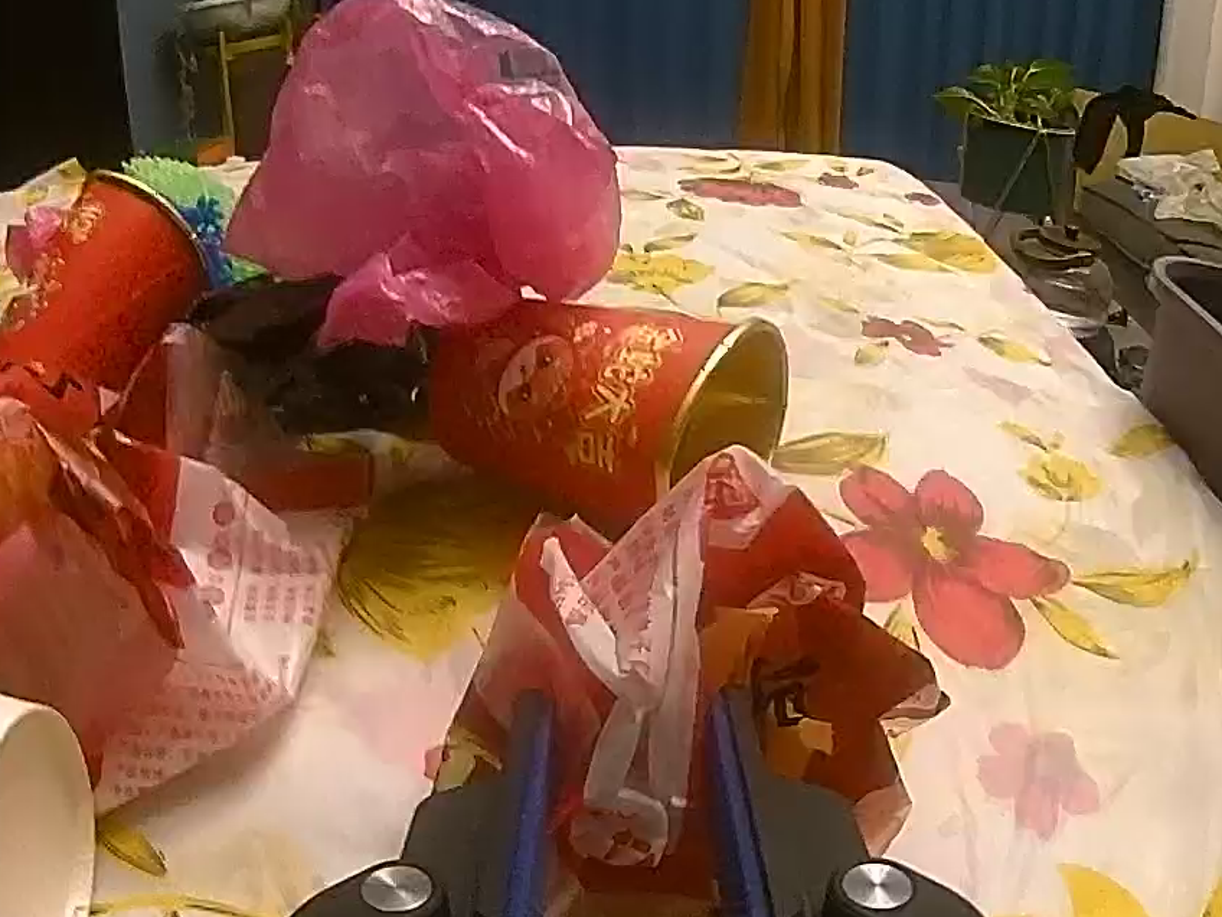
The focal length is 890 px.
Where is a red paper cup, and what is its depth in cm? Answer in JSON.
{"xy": [591, 404], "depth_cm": 21.9}
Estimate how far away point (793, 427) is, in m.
0.287
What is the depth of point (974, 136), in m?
1.275
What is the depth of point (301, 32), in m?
2.022
